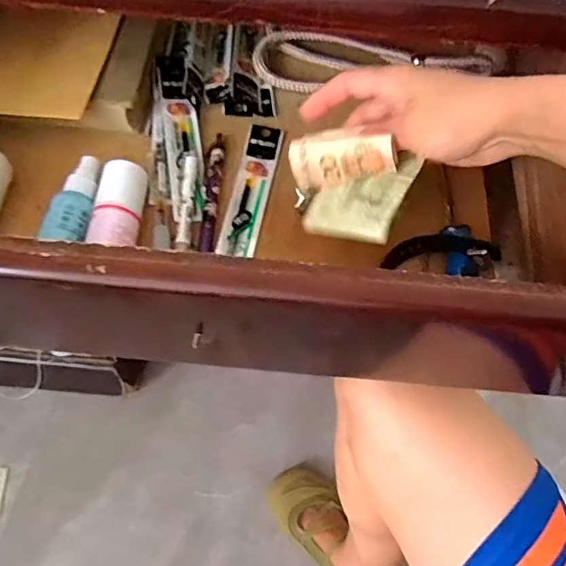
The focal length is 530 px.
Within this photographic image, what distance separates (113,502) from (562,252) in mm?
750

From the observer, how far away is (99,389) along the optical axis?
0.885m

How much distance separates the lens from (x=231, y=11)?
1.131 ft

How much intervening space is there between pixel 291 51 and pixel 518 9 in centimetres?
25.1

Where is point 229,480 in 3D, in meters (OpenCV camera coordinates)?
(-0.083, 0.312, 0.829)

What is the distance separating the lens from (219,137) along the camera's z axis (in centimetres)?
47.6

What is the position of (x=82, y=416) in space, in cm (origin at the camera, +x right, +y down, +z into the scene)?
(-32.3, 21.9, 88.7)

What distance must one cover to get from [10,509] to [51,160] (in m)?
0.607

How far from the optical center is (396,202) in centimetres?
34.6

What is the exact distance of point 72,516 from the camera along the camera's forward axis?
81.8cm

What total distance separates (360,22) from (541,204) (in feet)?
0.630

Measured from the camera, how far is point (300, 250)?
43.3 centimetres

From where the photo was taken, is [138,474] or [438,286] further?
[138,474]

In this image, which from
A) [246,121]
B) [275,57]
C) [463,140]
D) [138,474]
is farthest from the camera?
[138,474]

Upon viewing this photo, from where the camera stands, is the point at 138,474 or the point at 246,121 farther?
the point at 138,474

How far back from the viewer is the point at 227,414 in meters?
0.891

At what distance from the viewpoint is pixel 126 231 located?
41.1 cm

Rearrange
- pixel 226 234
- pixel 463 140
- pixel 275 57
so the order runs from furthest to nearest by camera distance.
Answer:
pixel 275 57 → pixel 226 234 → pixel 463 140

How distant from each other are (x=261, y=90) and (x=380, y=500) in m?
0.393

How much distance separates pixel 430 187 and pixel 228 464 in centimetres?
59.2

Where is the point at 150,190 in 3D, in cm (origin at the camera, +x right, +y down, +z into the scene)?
(-10.5, -7.4, 44.6)

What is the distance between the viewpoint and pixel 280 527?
30.36 inches

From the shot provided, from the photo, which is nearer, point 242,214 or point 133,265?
point 133,265
